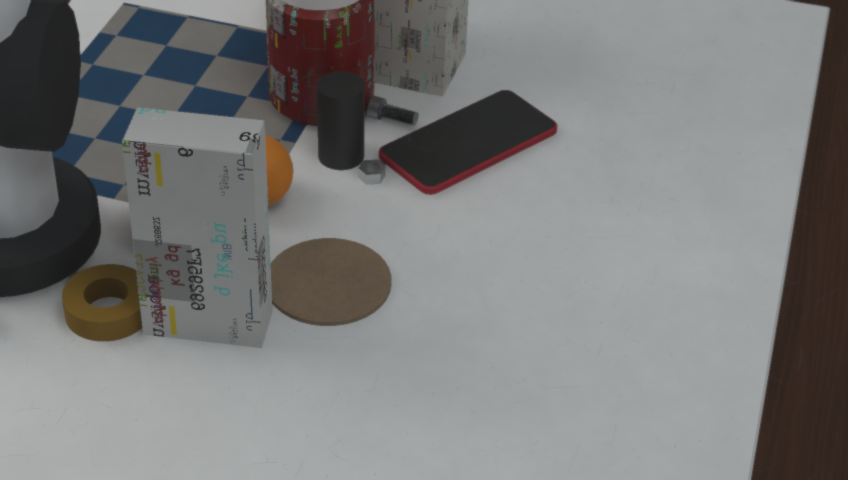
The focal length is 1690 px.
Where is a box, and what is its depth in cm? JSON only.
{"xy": [200, 225], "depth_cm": 114.0}
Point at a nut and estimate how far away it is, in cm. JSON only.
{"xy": [371, 172], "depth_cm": 135.0}
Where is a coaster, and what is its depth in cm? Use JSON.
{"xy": [329, 282], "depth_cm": 125.8}
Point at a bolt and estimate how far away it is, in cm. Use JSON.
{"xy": [390, 111], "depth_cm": 140.8}
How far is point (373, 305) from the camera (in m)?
1.240
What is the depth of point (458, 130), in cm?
139.9
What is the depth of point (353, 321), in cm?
123.1
